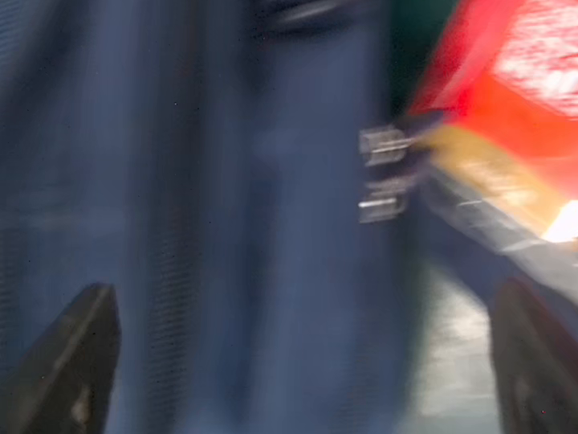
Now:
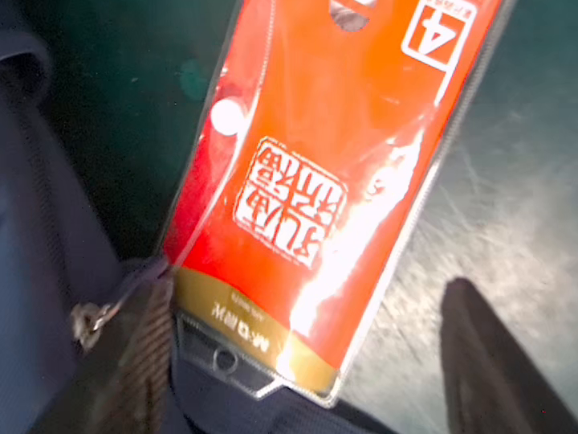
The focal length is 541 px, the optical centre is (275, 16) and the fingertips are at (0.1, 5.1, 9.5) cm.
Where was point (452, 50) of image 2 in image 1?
out of view
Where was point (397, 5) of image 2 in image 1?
out of view
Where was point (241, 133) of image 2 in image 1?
out of view
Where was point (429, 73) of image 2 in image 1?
out of view
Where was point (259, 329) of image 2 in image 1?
[512, 182]
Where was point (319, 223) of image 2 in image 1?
out of view
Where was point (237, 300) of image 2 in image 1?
[489, 154]
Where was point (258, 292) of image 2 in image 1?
[514, 144]
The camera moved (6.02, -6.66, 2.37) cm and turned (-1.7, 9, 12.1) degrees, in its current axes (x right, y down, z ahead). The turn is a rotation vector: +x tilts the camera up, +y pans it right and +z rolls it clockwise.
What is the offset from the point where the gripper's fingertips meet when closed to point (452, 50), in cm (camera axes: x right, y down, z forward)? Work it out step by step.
Same point in image 1: out of view, so can't triangulate
Estimated depth: about 16.9 cm
Right of the camera = (x - centre x) * depth / focal length = (452 - 275) * 16.9 / 541 = 5.5 cm
Down from the camera = (y - centre y) * depth / focal length = (50 - 16) * 16.9 / 541 = 1.1 cm
Offset = (right, down, depth) - fingertips = (5.5, 1.1, 16.9) - (0.1, 5.1, 9.5) = (5.4, -4.0, 7.4) cm
Between the fingers? no
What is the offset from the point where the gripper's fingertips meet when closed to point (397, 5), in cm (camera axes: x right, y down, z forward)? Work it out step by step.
Same point in image 1: out of view, so can't triangulate
Estimated depth: about 17.2 cm
Right of the camera = (x - centre x) * depth / focal length = (397 - 275) * 17.2 / 541 = 3.9 cm
Down from the camera = (y - centre y) * depth / focal length = (5 - 16) * 17.2 / 541 = -0.3 cm
Offset = (right, down, depth) - fingertips = (3.9, -0.3, 17.2) - (0.1, 5.1, 9.5) = (3.8, -5.4, 7.7) cm
Between the fingers? no
